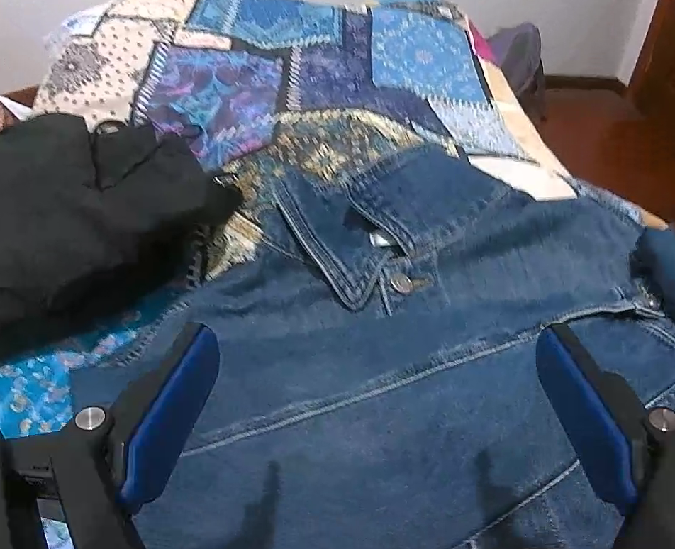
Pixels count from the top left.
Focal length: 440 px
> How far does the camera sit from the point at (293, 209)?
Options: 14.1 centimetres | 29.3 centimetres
29.3 centimetres
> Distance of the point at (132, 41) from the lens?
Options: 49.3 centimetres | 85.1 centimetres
49.3 centimetres
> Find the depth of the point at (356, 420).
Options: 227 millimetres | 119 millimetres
227 millimetres
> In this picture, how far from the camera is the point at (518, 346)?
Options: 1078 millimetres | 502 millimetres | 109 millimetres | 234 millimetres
234 millimetres
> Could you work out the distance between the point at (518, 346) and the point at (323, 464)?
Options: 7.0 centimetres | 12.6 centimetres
12.6 centimetres
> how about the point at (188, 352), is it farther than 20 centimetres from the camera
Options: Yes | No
No
